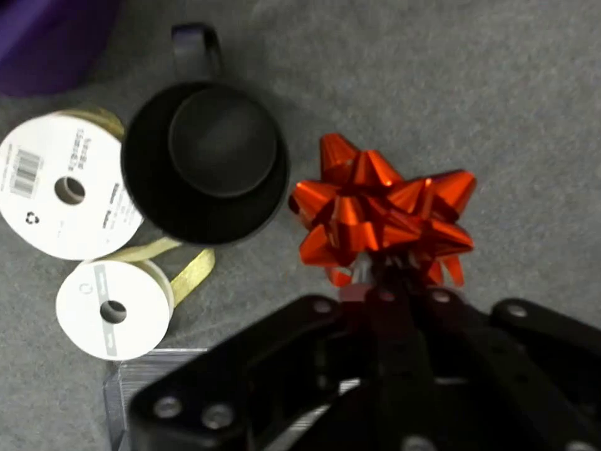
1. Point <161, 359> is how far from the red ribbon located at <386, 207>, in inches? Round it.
Roughly 11 in.
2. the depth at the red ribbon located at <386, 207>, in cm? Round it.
Roughly 15 cm.
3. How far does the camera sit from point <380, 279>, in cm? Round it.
Roughly 14 cm.
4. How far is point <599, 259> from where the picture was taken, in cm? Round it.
Roughly 36 cm.
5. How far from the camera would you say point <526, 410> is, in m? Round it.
Roughly 0.08 m.
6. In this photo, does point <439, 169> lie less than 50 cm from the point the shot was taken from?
Yes.
